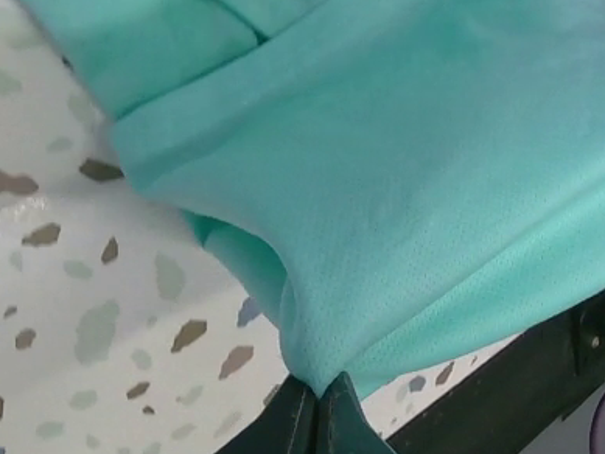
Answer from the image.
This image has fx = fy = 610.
The point at x=145, y=128 sits 21.9 cm from the camera.
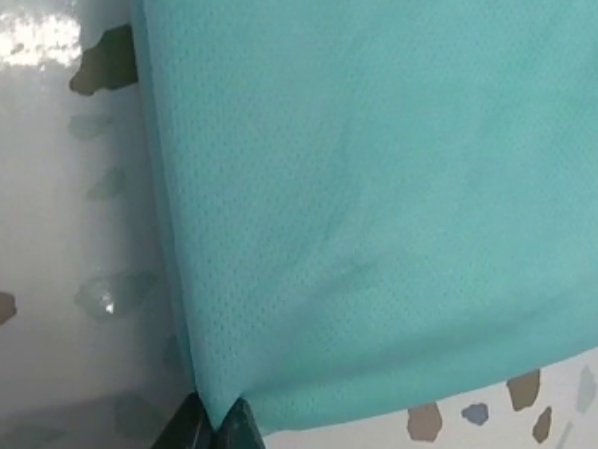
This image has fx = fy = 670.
The point at x=437, y=247 sits 17.1 cm from the camera.
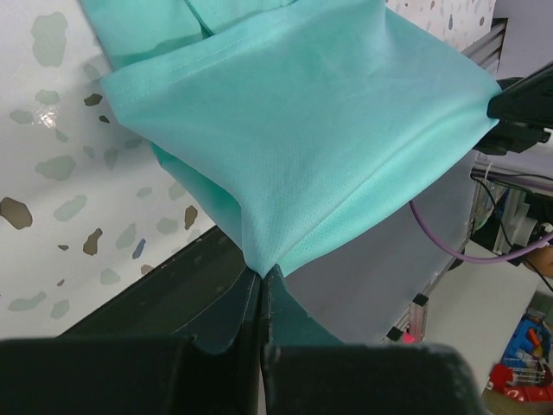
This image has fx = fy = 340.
The point at x=337, y=279 sits 48.2 cm from the camera.
